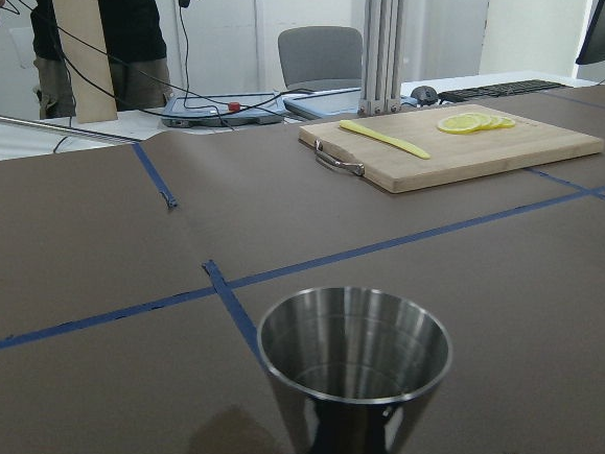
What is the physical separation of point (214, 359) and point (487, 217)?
0.295m

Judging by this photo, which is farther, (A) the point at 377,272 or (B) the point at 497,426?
(A) the point at 377,272

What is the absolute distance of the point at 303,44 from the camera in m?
2.204

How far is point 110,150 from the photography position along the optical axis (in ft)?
2.128

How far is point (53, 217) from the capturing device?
0.463 metres

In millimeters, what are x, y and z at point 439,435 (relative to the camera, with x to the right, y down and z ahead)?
(67, 102, 237)

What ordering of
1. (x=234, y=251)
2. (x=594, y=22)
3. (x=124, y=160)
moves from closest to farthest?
(x=234, y=251) → (x=124, y=160) → (x=594, y=22)

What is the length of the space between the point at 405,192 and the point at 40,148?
81.5 cm

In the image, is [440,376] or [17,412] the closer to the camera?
[440,376]

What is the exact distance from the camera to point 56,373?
0.278m

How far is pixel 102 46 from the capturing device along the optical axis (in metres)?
1.141

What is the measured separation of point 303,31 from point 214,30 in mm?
550

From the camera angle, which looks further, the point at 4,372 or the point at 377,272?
the point at 377,272

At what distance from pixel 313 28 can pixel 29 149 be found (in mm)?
1557

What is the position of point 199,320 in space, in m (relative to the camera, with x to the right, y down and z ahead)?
(-0.068, 0.062, 0.320)

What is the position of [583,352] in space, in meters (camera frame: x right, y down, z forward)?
(0.168, 0.075, 0.289)

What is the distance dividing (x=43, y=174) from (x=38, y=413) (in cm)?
39.0

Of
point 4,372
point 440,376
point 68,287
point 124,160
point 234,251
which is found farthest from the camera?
point 124,160

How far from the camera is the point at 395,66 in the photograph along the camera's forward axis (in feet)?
2.550

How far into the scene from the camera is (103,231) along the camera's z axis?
17.23 inches

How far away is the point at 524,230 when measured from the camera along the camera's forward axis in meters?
0.434

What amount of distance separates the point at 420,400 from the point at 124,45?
1529mm

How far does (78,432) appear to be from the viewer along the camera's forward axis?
0.789 feet
